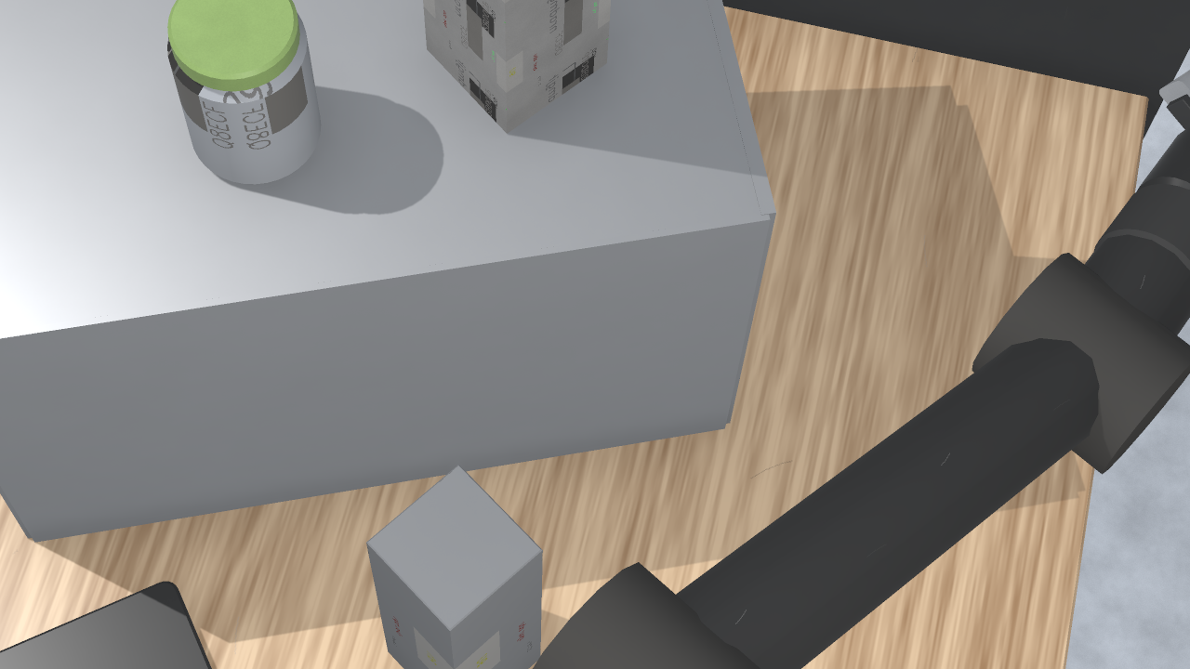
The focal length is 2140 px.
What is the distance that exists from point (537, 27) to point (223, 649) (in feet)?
1.562

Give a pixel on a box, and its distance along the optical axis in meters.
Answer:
(458, 582), 1.153 meters

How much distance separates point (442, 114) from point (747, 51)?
424mm

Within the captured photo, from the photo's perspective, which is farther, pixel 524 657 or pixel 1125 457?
pixel 1125 457

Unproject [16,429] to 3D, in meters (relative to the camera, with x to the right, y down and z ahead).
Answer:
(-0.329, 0.054, 1.214)

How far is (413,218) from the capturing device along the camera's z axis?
3.769 ft

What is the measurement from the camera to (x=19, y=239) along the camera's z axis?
1137 mm

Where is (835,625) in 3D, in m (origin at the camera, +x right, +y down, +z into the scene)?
(0.109, 0.132, 0.971)

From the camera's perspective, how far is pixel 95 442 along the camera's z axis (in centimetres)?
125.0

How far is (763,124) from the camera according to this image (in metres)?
1.519

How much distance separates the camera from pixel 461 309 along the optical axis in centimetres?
118.3

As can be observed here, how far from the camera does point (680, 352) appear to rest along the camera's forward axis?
4.238 feet

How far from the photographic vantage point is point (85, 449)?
4.119ft

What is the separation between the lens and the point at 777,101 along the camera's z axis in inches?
60.15

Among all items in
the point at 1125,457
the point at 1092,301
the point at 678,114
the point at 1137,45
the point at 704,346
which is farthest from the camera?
the point at 1125,457

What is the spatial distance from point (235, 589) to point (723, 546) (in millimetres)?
314

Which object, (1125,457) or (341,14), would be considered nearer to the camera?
(341,14)

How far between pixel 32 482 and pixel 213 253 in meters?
0.240
